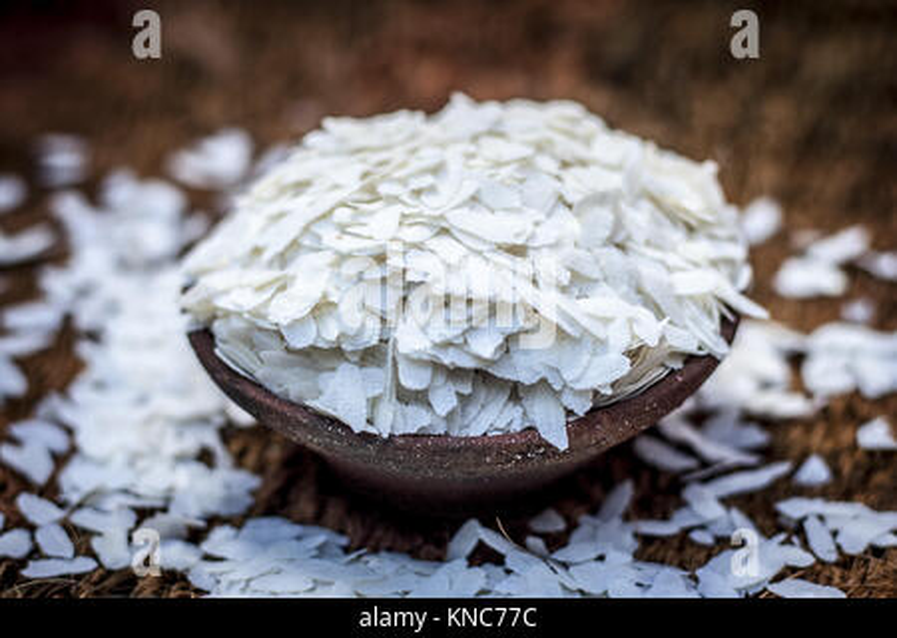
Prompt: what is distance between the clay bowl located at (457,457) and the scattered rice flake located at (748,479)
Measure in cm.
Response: 5.3 centimeters.

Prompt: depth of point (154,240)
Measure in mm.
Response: 270 millimeters.

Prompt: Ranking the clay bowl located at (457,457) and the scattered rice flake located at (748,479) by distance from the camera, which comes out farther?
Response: The scattered rice flake.

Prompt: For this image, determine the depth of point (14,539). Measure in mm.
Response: 204 millimeters.

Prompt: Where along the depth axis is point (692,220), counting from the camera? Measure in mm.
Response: 205 millimeters.

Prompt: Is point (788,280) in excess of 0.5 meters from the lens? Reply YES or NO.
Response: NO.

